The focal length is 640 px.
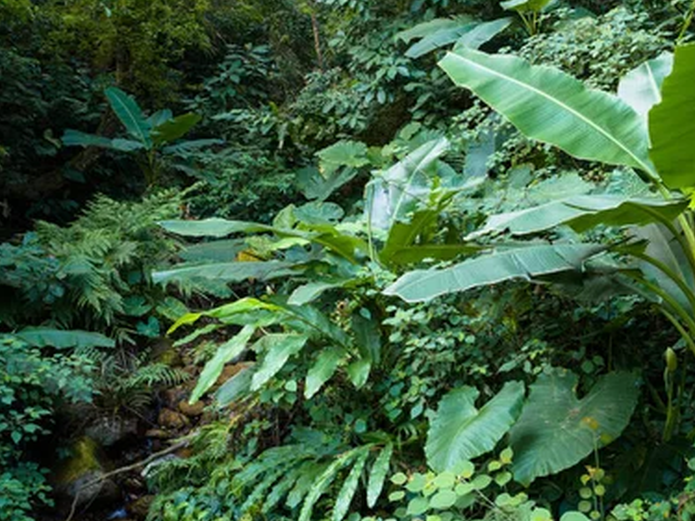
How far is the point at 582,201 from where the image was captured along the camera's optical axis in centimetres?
256

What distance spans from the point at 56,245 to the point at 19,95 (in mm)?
2749

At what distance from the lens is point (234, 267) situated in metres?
4.04

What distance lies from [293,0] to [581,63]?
22.6 feet

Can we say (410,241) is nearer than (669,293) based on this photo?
No

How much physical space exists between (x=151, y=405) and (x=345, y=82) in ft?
14.9

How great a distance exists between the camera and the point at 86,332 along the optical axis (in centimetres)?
519

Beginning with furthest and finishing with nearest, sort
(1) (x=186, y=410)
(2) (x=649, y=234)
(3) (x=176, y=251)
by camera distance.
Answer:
(3) (x=176, y=251) → (1) (x=186, y=410) → (2) (x=649, y=234)

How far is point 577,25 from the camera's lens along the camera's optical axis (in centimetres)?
500

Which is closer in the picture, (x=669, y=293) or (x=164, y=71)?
(x=669, y=293)

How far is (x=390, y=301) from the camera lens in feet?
12.4

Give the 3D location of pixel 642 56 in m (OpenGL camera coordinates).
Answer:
(2.02, 1.40, -4.54)

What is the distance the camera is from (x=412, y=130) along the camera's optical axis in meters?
6.42

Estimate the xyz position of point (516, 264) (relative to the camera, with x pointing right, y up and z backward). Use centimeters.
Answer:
(70, -2, -272)

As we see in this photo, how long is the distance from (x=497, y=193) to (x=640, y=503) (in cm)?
192

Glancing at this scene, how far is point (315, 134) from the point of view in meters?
8.02

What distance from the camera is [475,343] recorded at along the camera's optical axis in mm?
3535

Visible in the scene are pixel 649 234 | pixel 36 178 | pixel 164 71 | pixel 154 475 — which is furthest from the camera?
pixel 164 71

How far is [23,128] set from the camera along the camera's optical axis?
26.3 feet

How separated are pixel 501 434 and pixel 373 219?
6.37ft

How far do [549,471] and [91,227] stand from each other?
5.64m

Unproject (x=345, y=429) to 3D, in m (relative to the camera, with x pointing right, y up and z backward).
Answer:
(-0.01, -0.96, -3.69)

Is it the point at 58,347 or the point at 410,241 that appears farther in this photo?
the point at 58,347
